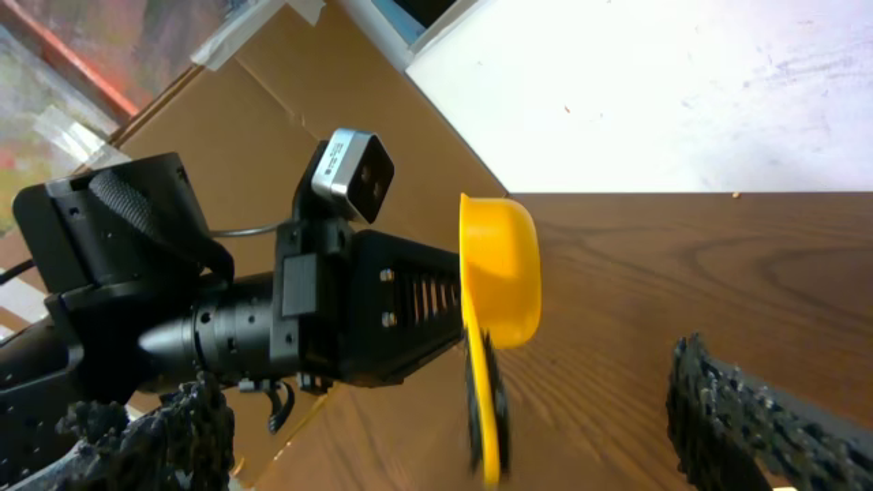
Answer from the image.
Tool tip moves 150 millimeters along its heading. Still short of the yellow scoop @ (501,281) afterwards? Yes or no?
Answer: No
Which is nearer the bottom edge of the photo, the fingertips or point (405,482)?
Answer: Point (405,482)
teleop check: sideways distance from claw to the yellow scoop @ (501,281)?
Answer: Right: 2.3 centimeters
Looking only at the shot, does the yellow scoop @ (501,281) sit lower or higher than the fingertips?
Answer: Higher
